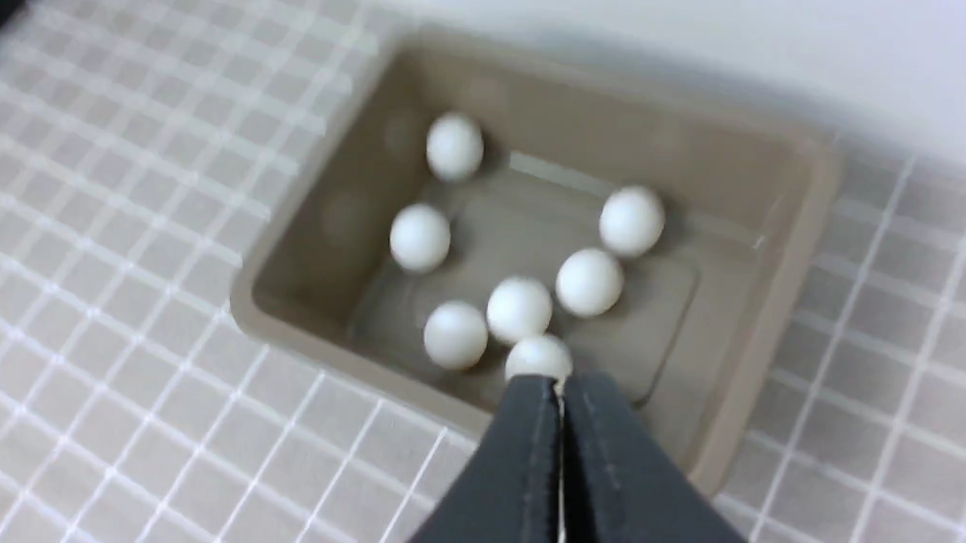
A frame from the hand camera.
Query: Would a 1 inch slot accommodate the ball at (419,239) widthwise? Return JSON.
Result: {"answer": false}
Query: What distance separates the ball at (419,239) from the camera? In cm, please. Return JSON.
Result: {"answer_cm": 58.0}
